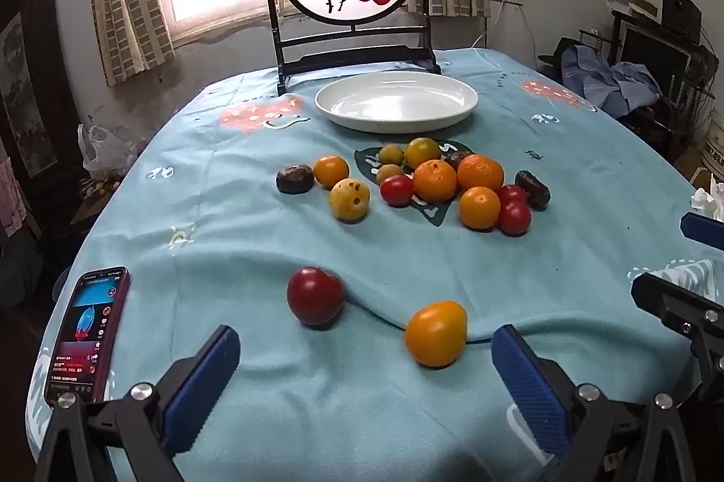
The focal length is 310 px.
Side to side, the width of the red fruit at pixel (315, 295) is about 3.9 cm.
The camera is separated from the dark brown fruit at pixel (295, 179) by 31.6 cm.
